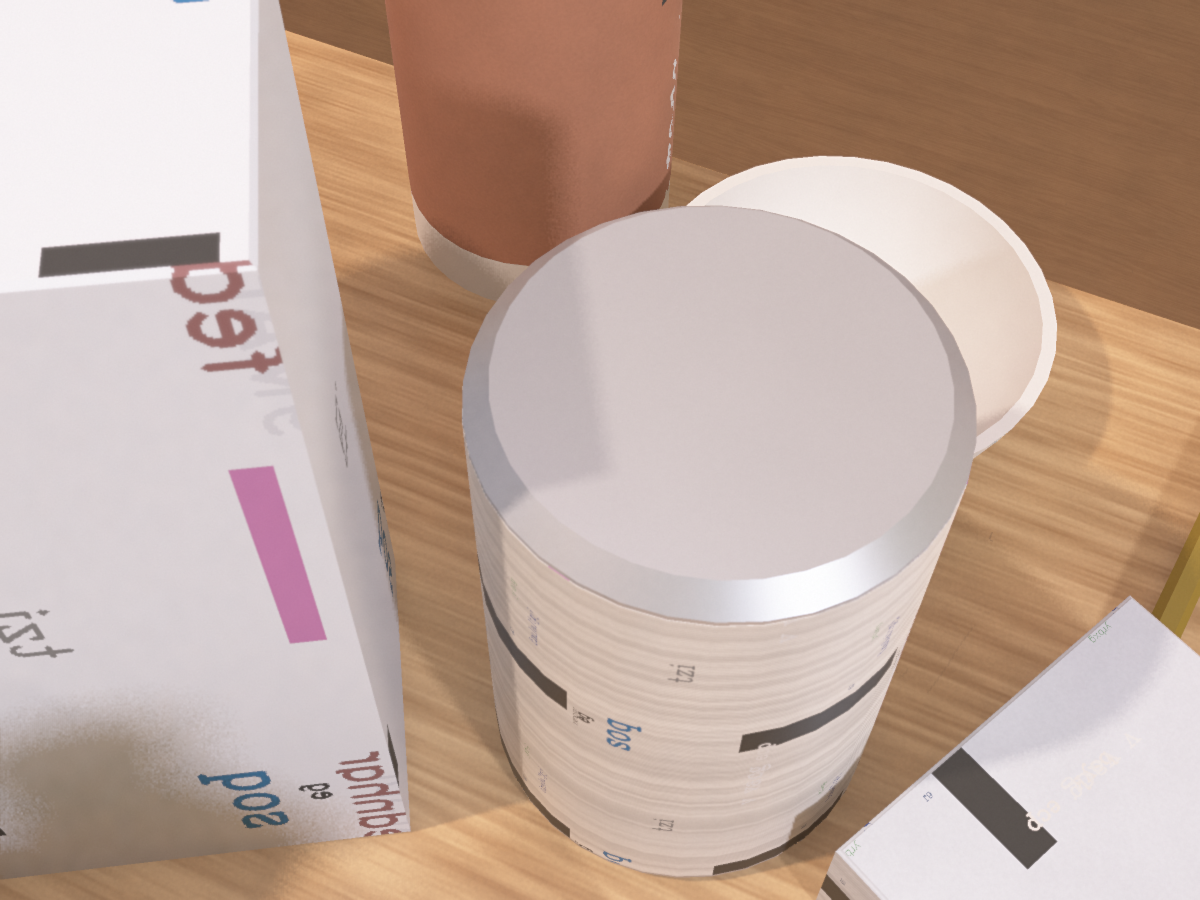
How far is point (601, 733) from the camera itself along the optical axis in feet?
0.770

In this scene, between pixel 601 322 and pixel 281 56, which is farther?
pixel 601 322

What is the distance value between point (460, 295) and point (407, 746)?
117mm

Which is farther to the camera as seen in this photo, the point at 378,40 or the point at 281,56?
the point at 378,40

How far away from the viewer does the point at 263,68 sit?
0.175 metres

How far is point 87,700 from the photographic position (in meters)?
0.227

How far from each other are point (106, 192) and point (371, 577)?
110 mm

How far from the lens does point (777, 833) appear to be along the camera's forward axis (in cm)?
27.0

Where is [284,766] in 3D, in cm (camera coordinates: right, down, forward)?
(-5.4, 5.4, 25.6)

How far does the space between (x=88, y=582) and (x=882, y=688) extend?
12.6 centimetres

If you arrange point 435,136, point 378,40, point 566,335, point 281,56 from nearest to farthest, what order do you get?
point 281,56 < point 566,335 < point 435,136 < point 378,40

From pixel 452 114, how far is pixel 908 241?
112mm

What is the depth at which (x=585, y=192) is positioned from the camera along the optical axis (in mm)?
333

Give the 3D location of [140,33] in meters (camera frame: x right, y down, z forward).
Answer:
(-0.053, -0.048, 0.172)

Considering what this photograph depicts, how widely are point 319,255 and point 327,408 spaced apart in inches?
0.99

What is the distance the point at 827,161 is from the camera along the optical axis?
1.141 ft

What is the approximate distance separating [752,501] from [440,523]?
0.138m

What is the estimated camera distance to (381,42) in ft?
5.880

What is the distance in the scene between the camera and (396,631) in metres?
0.304

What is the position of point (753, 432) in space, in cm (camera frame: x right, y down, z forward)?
(2.1, -0.2, 20.8)

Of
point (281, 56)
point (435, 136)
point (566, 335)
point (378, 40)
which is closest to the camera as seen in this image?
point (281, 56)

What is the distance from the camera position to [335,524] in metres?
0.205

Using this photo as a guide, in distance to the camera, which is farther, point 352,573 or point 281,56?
point 352,573
